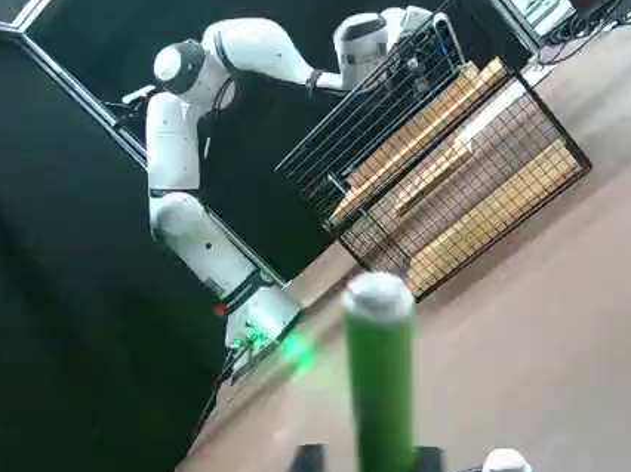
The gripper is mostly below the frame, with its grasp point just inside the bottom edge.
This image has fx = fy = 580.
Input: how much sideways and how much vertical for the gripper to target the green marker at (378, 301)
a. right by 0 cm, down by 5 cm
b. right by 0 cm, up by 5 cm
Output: b. right by 0 cm, up by 5 cm
